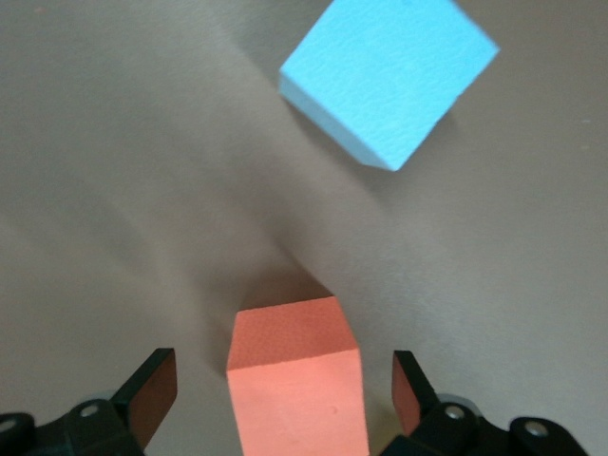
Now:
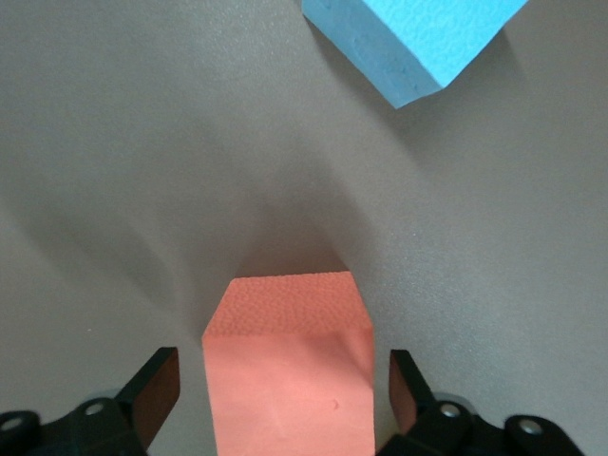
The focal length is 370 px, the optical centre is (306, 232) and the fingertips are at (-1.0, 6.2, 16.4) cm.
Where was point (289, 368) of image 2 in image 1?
[296, 385]
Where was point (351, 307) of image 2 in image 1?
[339, 331]
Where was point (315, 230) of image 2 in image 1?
[302, 266]
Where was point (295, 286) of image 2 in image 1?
[292, 315]
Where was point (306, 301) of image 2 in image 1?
[303, 329]
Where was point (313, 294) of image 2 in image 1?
[308, 321]
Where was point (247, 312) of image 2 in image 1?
[257, 343]
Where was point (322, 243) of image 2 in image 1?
[309, 275]
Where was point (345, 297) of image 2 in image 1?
[334, 322]
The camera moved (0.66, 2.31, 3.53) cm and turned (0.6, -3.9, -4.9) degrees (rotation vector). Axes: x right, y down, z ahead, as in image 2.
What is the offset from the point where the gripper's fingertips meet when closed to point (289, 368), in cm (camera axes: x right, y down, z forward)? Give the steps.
Same point in image 1: (296, 385)
Lens distortion: small, but the point shifts too little to triangulate reliably
Estimated depth ≈ 13.1 cm
Right of the camera = (x - centre x) * depth / focal length = (289 - 306) * 13.1 / 370 = -0.6 cm
Down from the camera = (y - centre y) * depth / focal length = (368 - 232) * 13.1 / 370 = 4.8 cm
Offset = (right, down, depth) - fingertips = (-0.6, 4.8, 13.1) - (-1.0, 6.2, 16.4) = (0.4, -1.4, -3.3) cm
Would the fingertips close on that exact spot? maybe
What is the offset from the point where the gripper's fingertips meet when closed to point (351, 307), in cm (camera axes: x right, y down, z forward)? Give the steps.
Same point in image 1: (339, 331)
Lens distortion: small
Corrected for the turn = (339, 331) rotated by (-0.6, 3.9, 4.9) degrees = (356, 340)
Disparity in y = 340 - 307 = 33 px
Pixels from centre = 340 - 232 = 108 px
Depth = (focal length * move down - pixels from centre * move ahead) / disparity = (370 * 2.31 - 108 * 3.53) / 33 = (854.7 - 381.24) / 33 = 473.46 / 33 = 14.3 cm
Right of the camera = (x - centre x) * depth / focal length = (351 - 306) * 14.3 / 370 = 1.7 cm
Down from the camera = (y - centre y) * depth / focal length = (307 - 232) * 14.3 / 370 = 2.9 cm
Offset = (right, down, depth) - fingertips = (1.7, 2.9, 14.3) - (-1.0, 6.2, 16.4) = (2.7, -3.3, -2.1) cm
Would the fingertips close on that exact spot? no
